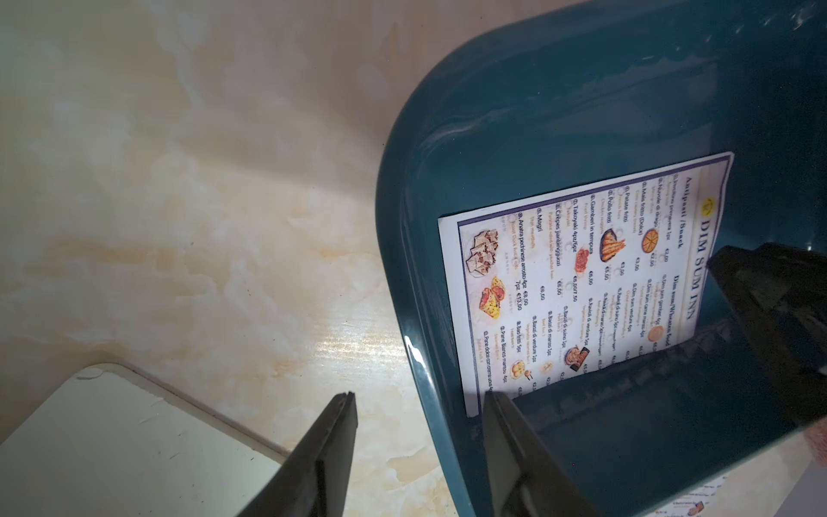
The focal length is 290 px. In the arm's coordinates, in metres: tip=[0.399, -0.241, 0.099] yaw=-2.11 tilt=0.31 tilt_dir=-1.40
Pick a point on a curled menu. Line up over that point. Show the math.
Curled menu: pixel (575, 270)
Going straight down, the gripper lands at: (382, 300)
Error right in the image ≈ 0.121 m
Error up in the image ≈ 0.013 m
Image right, in the arm's axes = (cos(yaw), sin(yaw)) = (cos(-2.11), sin(-2.11)) = (-0.513, -0.858)
Image up, in the arm's axes = (-sin(yaw), cos(yaw)) = (0.858, -0.513)
Move = error right × image right + error up × image up = 0.121 × (-0.513, -0.858) + 0.013 × (0.858, -0.513) = (-0.051, -0.110) m
New position = tip + move = (0.399, -0.241) + (-0.051, -0.110) = (0.348, -0.351) m
Distance to move = √((-0.051)² + (-0.110)²) = 0.121 m
Already lined up (within 0.02 m)? 0.121 ≥ 0.02, so no
